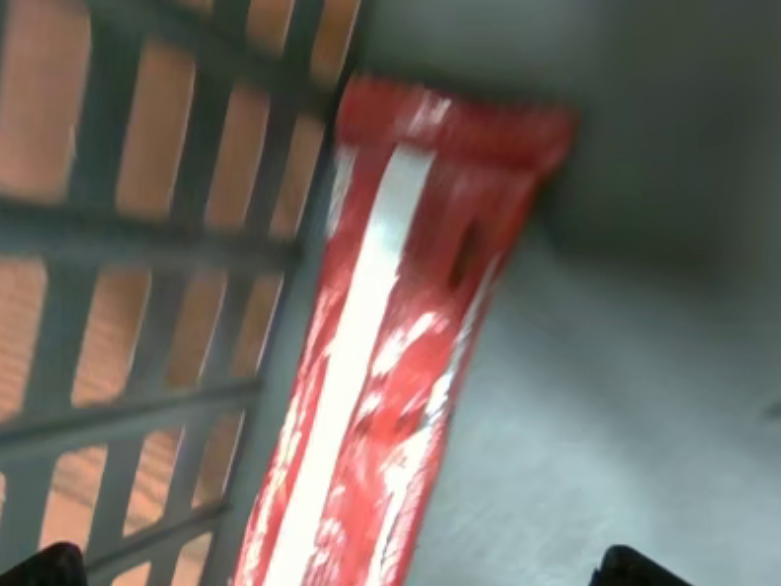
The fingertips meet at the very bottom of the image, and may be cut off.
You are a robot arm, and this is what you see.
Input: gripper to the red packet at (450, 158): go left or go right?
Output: right
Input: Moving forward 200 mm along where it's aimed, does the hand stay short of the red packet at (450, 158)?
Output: No.
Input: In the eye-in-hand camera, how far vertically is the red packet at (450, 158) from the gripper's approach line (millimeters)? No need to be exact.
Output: up 47
